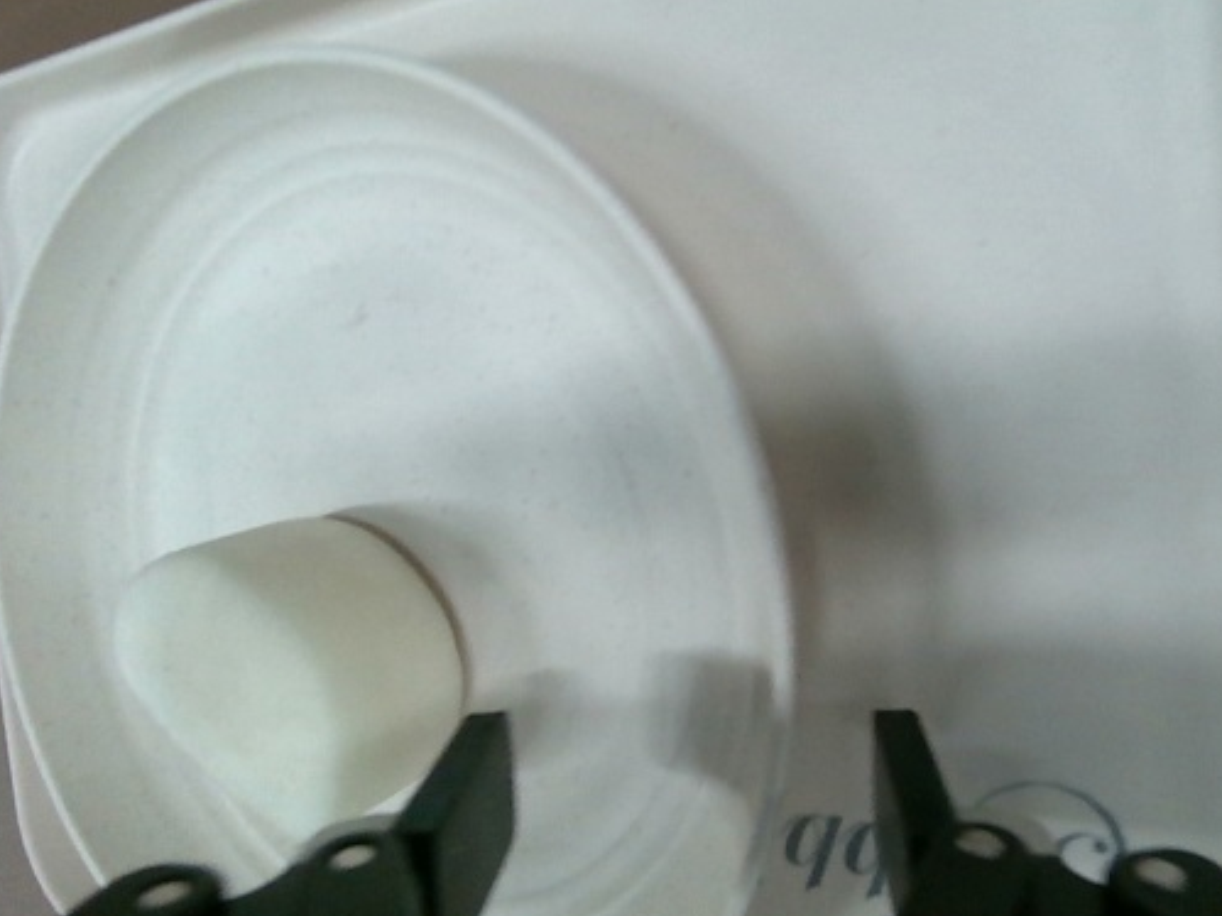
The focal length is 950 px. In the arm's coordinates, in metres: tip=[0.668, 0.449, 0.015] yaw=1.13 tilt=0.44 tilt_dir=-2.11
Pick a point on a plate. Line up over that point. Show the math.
Plate: at (336, 287)
Going straight down, the gripper lands at: (716, 731)
Error right in the image ≈ -0.087 m
Error up in the image ≈ 0.083 m
Image right, in the arm's axes = (cos(yaw), sin(yaw)) = (cos(1.13), sin(1.13)) = (0.427, 0.904)
Image up, in the arm's axes = (-sin(yaw), cos(yaw)) = (-0.904, 0.427)
Move = error right × image right + error up × image up = -0.087 × (0.427, 0.904) + 0.083 × (-0.904, 0.427) = (-0.112, -0.043) m
Goal = tip + move = (0.668, 0.449) + (-0.112, -0.043) = (0.556, 0.406) m
Distance to move = √((-0.112)² + (-0.043)²) = 0.120 m
Lined up before the move (within 0.02 m)? 0.120 ≥ 0.02, so no
